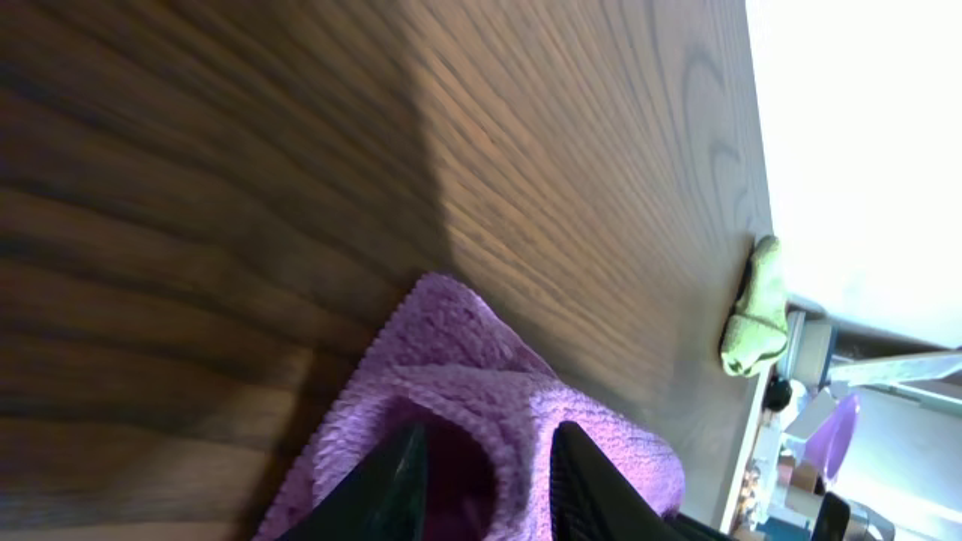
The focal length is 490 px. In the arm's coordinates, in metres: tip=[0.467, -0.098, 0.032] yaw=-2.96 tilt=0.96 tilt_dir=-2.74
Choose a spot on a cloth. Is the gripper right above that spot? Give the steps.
Cloth: pixel (450, 346)
Going straight down, the gripper lands at: (349, 385)
Offset right in the image ≈ 0.032 m
Offset up in the image ≈ -0.001 m
Image right, in the arm's axes = (cos(yaw), sin(yaw)) = (cos(-2.96), sin(-2.96)) = (-0.984, -0.181)
Image up, in the arm's axes = (-sin(yaw), cos(yaw)) = (0.181, -0.984)
Move = offset right * image right + offset up * image up = 0.032 * (-0.984, -0.181) + (-0.001) * (0.181, -0.984) = (-0.032, -0.005) m
Target = tip + move = (0.467, -0.098) + (-0.032, -0.005) = (0.435, -0.103) m
Length of the move = sqrt((-0.032)^2 + (-0.005)^2) = 0.032 m
Lined up (within 0.02 m)? 0.032 >= 0.02, so no
